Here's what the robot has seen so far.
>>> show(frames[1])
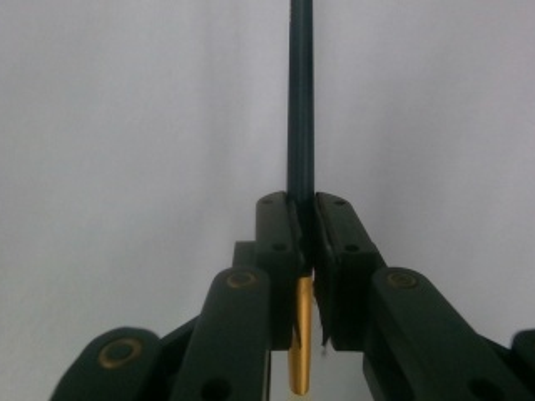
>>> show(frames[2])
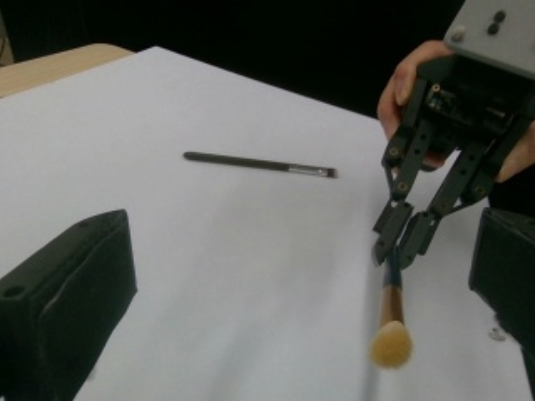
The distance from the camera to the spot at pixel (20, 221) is 24.5 cm.
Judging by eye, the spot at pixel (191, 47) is 119.0 cm from the camera.
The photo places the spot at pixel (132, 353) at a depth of 19.3 cm.
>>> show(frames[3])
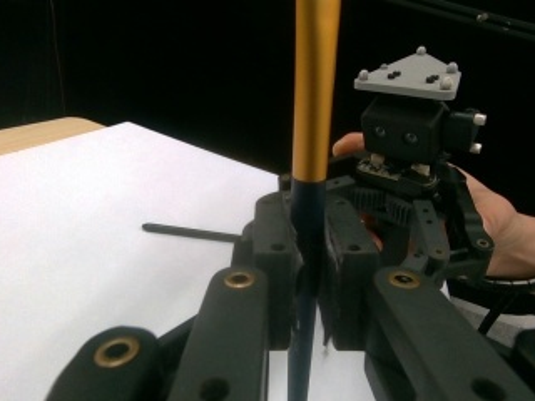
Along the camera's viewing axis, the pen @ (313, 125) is 7.6 cm out.
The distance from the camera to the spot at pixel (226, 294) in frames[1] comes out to 6.6 cm.
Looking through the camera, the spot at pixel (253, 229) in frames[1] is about 13.8 cm away.
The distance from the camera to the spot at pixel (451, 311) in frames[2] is 26.6 cm.
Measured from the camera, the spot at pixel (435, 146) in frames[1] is 14.5 cm away.
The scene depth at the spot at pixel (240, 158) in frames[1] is 13.7 cm.
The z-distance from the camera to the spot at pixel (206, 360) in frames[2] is 19.9 cm.
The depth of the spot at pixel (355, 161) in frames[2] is 40.8 cm.
